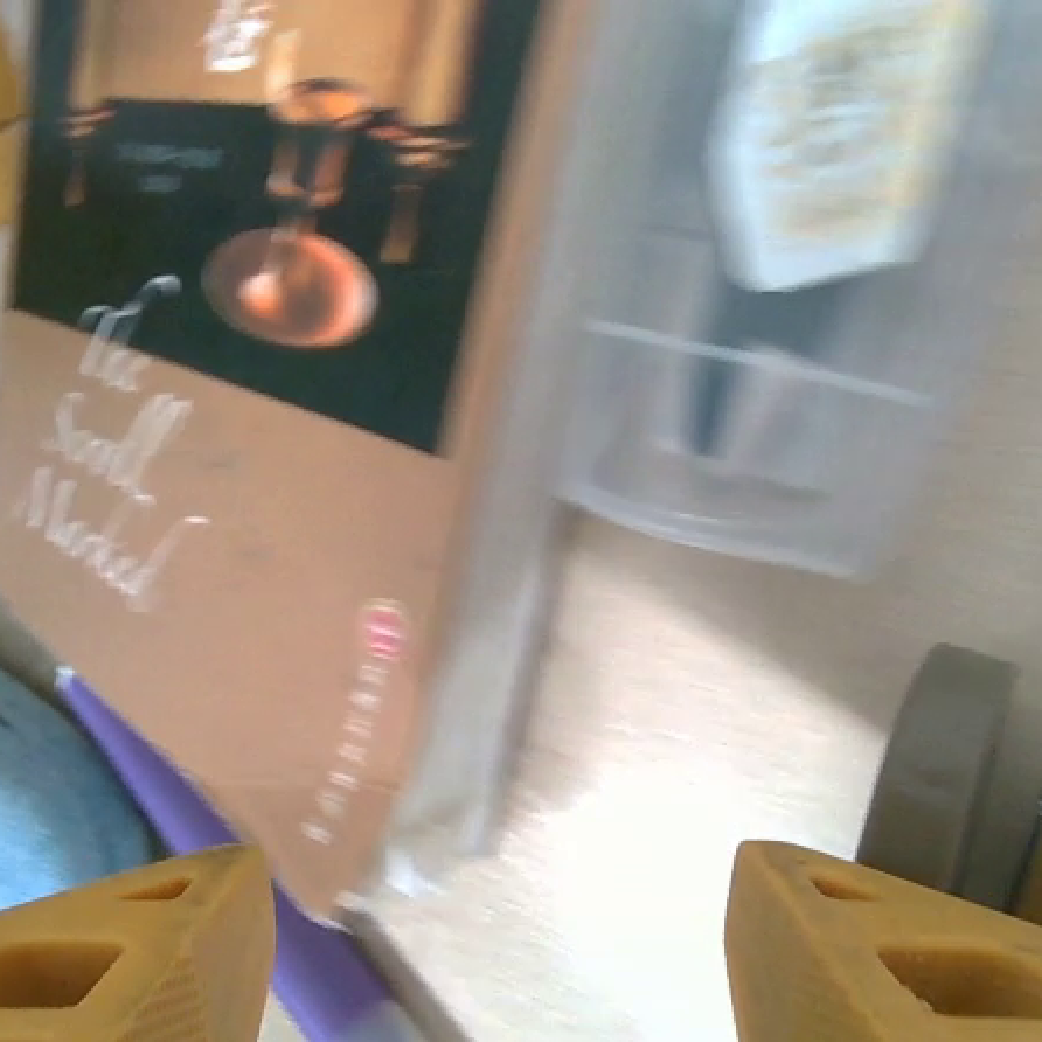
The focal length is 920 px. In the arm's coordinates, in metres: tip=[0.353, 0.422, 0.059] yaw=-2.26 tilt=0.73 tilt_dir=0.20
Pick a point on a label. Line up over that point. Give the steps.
Label: pixel (839, 146)
Spot straight below the gripper: (672, 814)
Offset right in the image ≈ 0.029 m
Offset up in the image ≈ 0.075 m
Image right, in the arm's axes = (cos(yaw), sin(yaw)) = (cos(-2.26), sin(-2.26)) = (-0.636, -0.772)
Image up, in the arm's axes = (-sin(yaw), cos(yaw)) = (0.772, -0.636)
Move = offset right · image right + offset up · image up = 0.029 · (-0.636, -0.772) + 0.075 · (0.772, -0.636) = (0.039, -0.070) m
New position = tip + move = (0.353, 0.422) + (0.039, -0.070) = (0.392, 0.352) m
Length of the move = √(0.039² + (-0.070)²) = 0.080 m
Already lined up (within 0.02 m)? 0.080 ≥ 0.02, so no
